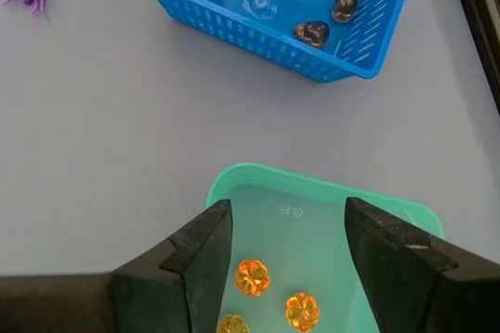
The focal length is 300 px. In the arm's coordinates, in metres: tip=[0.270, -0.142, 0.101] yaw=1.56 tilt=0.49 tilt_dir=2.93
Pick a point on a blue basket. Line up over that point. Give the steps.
Blue basket: at (253, 23)
Where the gripper would land: (258, 211)
Offset right in the image ≈ -0.009 m
Offset up in the image ≈ 0.103 m
Image right, in the arm's axes = (cos(yaw), sin(yaw)) = (cos(1.56), sin(1.56)) = (0.011, 1.000)
Image up, in the arm's axes = (-sin(yaw), cos(yaw)) = (-1.000, 0.011)
Move = offset right * image right + offset up * image up = -0.009 * (0.011, 1.000) + 0.103 * (-1.000, 0.011) = (-0.103, -0.008) m
Target = tip + move = (0.270, -0.142) + (-0.103, -0.008) = (0.167, -0.150) m
Length of the move = sqrt((-0.103)^2 + (-0.008)^2) = 0.103 m
Lined up already (within 0.02 m)? 0.103 >= 0.02, so no
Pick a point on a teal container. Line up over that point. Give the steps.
Teal container: at (288, 204)
Where the gripper would land: (258, 211)
Offset right in the image ≈ 0.022 m
Offset up in the image ≈ 0.004 m
Image right, in the arm's axes = (cos(yaw), sin(yaw)) = (cos(1.56), sin(1.56)) = (0.011, 1.000)
Image up, in the arm's axes = (-sin(yaw), cos(yaw)) = (-1.000, 0.011)
Move = offset right * image right + offset up * image up = 0.022 * (0.011, 1.000) + 0.004 * (-1.000, 0.011) = (-0.004, 0.022) m
Target = tip + move = (0.270, -0.142) + (-0.004, 0.022) = (0.266, -0.120) m
Length of the move = sqrt((-0.004)^2 + 0.022^2) = 0.022 m
Lined up already (within 0.02 m)? 0.022 >= 0.02, so no
